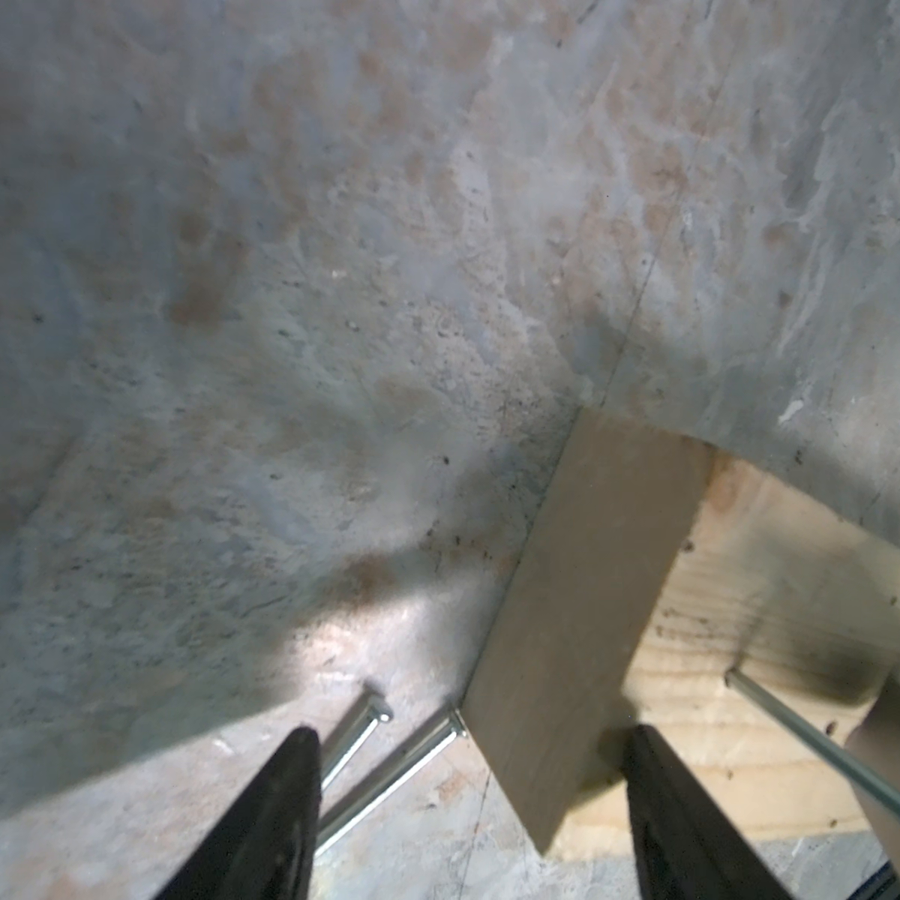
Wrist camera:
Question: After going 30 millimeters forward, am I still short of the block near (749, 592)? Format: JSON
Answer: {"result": false}

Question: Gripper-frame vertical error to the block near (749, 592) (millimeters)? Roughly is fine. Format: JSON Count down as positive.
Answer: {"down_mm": -20}

